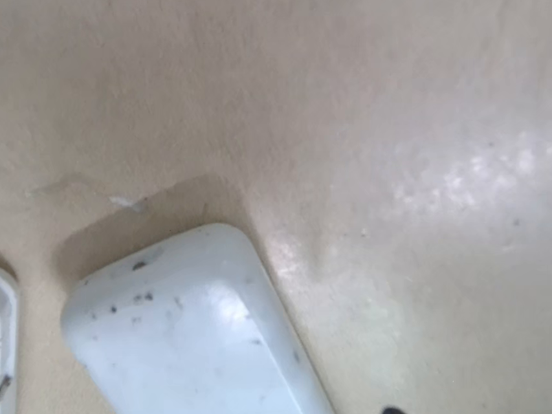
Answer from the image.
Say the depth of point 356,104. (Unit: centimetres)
Approximately 10.5 centimeters.
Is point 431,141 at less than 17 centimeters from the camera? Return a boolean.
true
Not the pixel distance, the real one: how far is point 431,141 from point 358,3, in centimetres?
Roughly 3.5 centimeters.
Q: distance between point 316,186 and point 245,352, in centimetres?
Close to 4.2 centimeters.
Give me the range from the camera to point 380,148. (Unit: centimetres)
Roughly 11.1 centimeters.
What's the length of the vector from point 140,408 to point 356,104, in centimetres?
I get 9.1 centimeters.
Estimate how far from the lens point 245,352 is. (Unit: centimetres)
I'd say 11.0 centimeters.
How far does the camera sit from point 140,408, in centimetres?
The camera is 11.4 centimeters from point 140,408.
